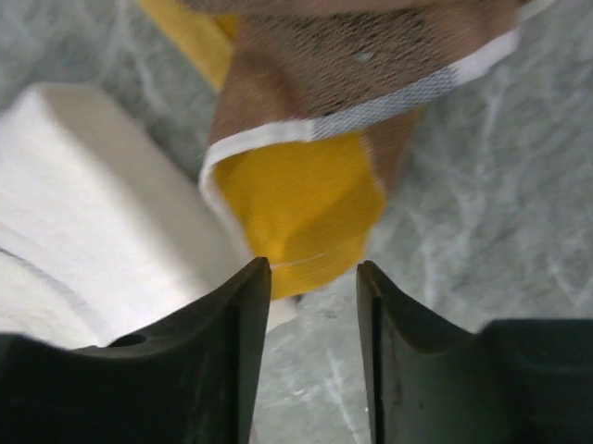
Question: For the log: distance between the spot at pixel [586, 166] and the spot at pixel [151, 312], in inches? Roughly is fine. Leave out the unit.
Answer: 7

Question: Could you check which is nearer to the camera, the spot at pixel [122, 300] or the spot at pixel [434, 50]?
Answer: spot at pixel [434, 50]

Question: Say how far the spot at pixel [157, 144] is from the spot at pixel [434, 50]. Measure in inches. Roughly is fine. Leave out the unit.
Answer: 4

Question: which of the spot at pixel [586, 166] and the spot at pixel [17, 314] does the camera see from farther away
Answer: spot at pixel [17, 314]

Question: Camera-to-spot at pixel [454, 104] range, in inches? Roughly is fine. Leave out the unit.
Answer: 6

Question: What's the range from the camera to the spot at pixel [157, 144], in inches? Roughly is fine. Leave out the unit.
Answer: 7

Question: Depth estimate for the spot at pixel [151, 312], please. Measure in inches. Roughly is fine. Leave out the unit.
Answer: 7

